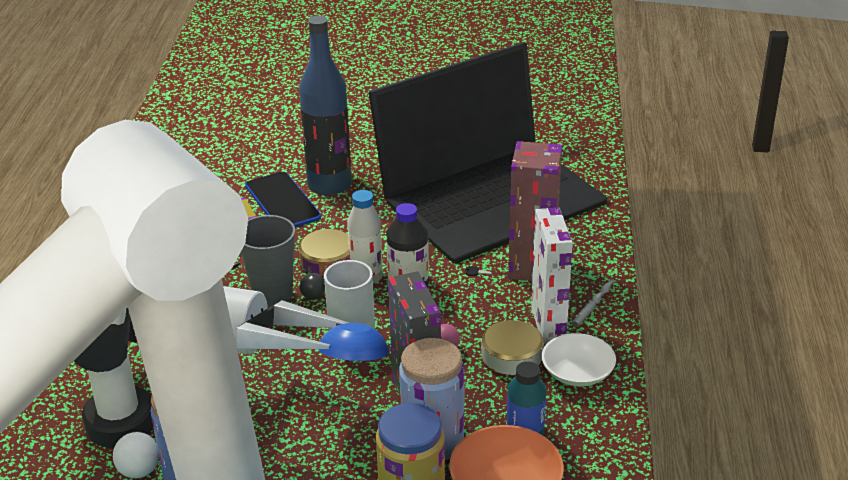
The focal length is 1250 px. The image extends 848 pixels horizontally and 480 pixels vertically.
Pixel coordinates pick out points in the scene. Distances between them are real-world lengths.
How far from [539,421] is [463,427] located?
9.8cm

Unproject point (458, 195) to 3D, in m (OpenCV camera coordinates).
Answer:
(0.057, -0.073, 2.051)

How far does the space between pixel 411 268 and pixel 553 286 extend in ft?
0.771

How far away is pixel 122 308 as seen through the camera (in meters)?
1.001

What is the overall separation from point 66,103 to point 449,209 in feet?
6.540

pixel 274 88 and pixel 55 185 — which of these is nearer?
pixel 274 88

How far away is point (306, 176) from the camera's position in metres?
2.130

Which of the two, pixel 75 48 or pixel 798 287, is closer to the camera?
pixel 798 287

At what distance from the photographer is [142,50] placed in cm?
392.1

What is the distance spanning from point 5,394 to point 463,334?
0.909 metres

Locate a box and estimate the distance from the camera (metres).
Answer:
[551,273], 1.689 metres

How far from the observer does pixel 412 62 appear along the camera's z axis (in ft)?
8.076

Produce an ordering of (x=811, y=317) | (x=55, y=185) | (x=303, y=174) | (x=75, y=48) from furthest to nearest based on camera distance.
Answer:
(x=75, y=48) → (x=55, y=185) → (x=811, y=317) → (x=303, y=174)

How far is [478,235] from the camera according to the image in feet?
6.431

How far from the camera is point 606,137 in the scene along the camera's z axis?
2.218 meters

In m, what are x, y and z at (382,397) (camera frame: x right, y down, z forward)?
(-0.056, 0.212, 1.680)

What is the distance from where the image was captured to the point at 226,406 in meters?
1.124

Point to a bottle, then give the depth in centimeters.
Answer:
(365, 233), 182.7 centimeters

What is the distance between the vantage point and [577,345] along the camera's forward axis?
1.737 meters
